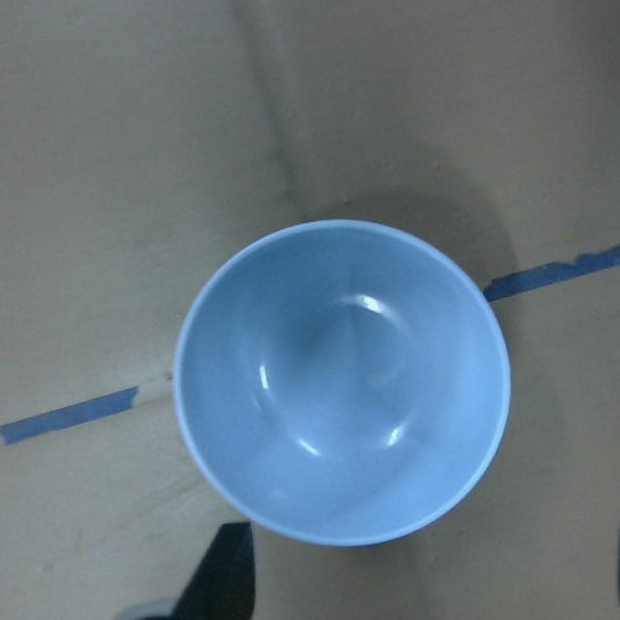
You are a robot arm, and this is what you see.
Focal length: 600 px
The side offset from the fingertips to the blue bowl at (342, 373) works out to 3.7 centimeters left.
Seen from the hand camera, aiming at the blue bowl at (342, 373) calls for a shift up.
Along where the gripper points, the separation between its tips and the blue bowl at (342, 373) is 13.0 centimeters.
